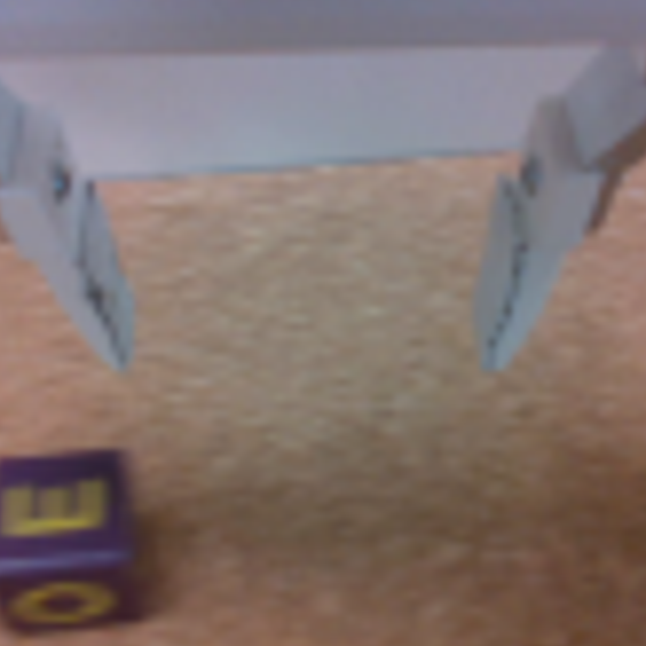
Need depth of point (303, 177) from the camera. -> Estimated at 0.356 metres.
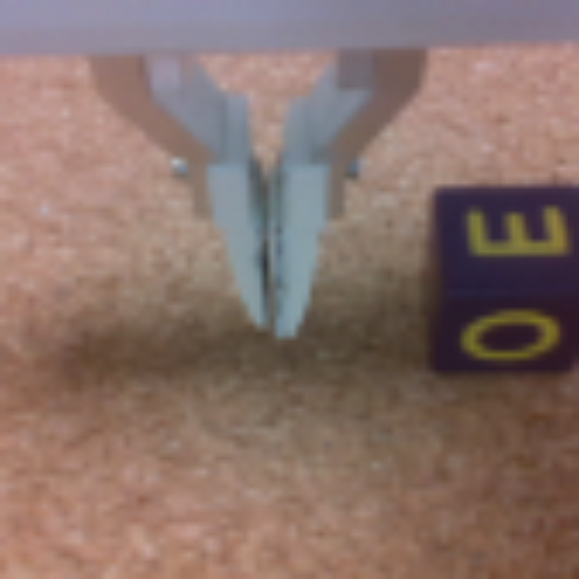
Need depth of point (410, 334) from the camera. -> Estimated at 0.194 metres.
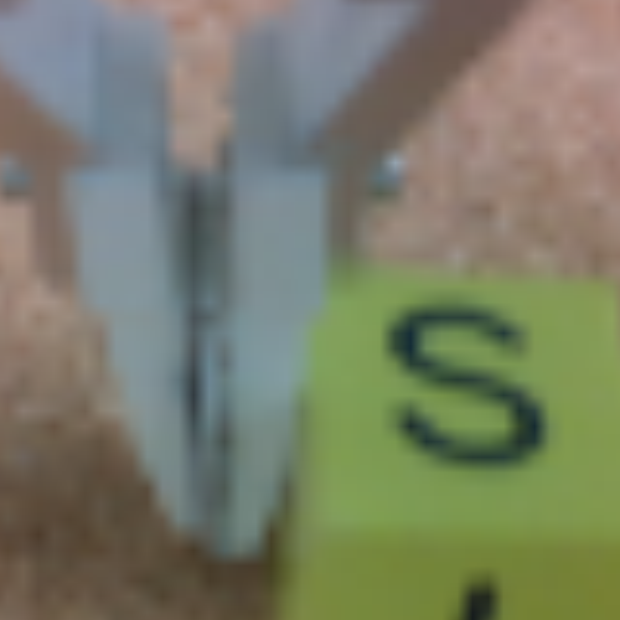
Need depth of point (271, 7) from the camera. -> Estimated at 0.259 metres.
